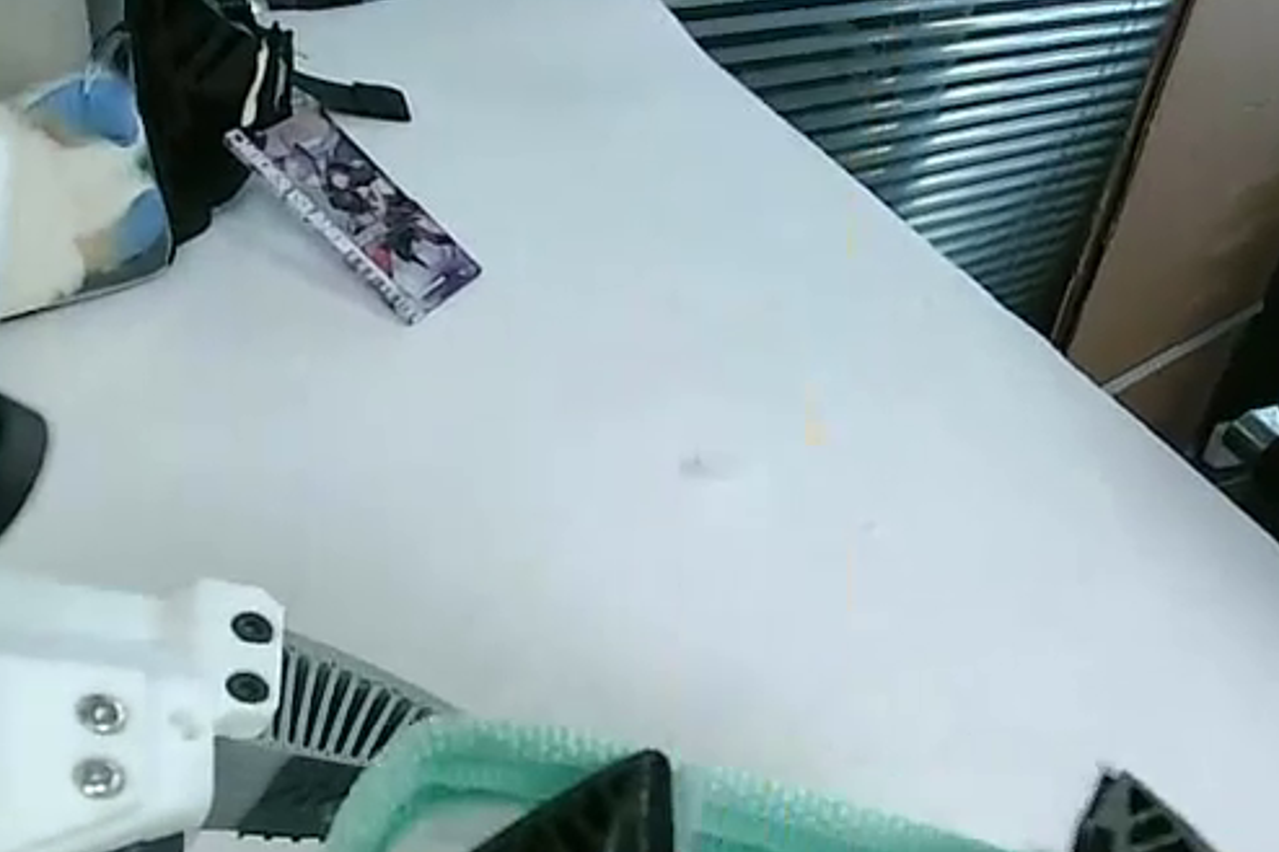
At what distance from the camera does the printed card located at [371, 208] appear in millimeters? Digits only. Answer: 485
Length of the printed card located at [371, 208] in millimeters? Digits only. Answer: 96
